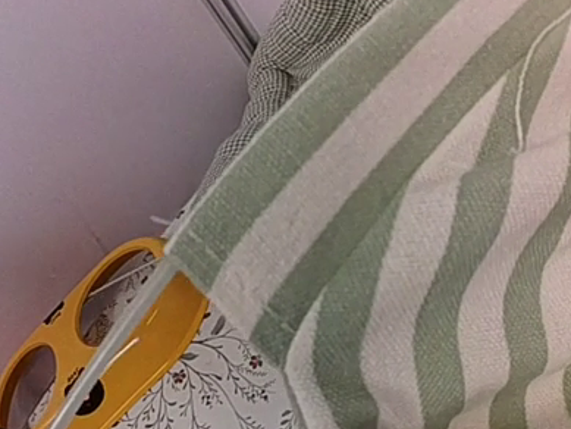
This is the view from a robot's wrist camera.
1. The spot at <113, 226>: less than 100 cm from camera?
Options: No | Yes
Yes
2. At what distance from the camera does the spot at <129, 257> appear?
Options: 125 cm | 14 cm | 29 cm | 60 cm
60 cm
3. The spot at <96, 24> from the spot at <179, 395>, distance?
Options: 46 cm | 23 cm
46 cm
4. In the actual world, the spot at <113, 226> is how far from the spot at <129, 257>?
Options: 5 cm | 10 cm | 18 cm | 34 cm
10 cm
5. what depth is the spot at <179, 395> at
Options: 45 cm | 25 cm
45 cm
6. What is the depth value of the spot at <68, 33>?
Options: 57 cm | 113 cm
57 cm
